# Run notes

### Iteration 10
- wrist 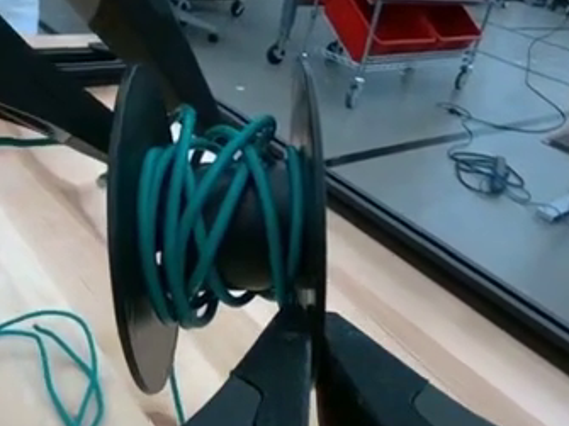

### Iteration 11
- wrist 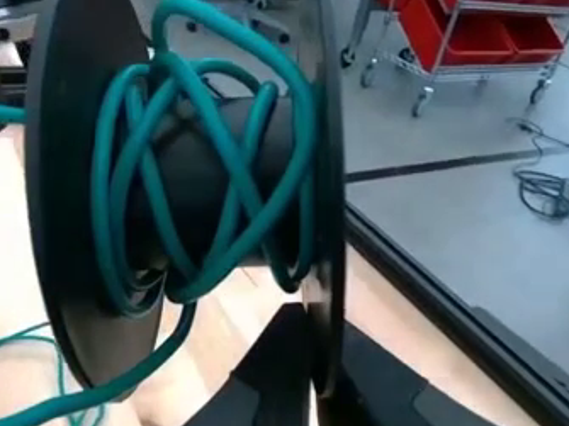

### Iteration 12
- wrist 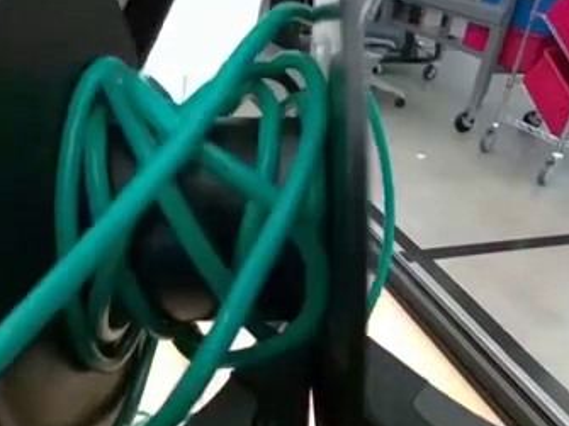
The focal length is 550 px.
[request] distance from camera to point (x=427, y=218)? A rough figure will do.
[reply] Approximately 92 inches
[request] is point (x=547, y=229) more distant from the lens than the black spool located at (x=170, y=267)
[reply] Yes
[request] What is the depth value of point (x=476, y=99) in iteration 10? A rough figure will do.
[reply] Approximately 144 inches
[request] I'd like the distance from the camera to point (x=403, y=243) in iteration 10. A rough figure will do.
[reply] Approximately 16 inches
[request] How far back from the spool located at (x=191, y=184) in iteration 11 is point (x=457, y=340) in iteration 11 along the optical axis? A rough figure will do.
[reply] Approximately 12 inches
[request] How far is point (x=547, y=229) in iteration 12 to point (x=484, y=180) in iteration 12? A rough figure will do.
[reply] Approximately 18 inches
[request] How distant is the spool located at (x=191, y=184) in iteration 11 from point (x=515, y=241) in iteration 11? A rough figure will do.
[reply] Approximately 87 inches
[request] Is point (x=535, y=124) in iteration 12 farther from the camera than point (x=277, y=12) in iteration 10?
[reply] No
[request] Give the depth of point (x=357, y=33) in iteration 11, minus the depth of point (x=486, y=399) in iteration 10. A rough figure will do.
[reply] 125 inches
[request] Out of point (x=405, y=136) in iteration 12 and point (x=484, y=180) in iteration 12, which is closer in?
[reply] Point (x=484, y=180) in iteration 12
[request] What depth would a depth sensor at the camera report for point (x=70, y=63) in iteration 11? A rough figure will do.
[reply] Approximately 4 inches
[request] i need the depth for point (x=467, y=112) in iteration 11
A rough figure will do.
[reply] Approximately 129 inches
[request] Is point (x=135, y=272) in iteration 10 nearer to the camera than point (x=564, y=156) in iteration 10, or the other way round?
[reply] Point (x=135, y=272) in iteration 10
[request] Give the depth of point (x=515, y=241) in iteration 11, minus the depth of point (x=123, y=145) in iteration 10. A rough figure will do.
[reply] 80 inches
